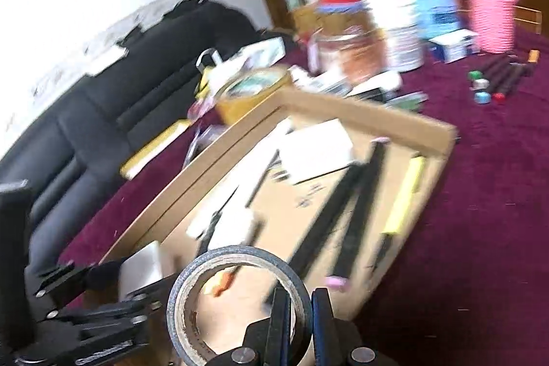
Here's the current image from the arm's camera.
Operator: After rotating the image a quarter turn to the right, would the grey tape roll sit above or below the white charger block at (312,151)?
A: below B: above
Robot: B: above
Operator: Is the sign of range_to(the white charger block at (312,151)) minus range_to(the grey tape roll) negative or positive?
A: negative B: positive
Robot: B: positive
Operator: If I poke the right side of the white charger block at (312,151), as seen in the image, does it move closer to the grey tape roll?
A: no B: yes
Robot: B: yes
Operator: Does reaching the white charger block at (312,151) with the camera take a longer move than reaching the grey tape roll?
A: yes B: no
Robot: A: yes
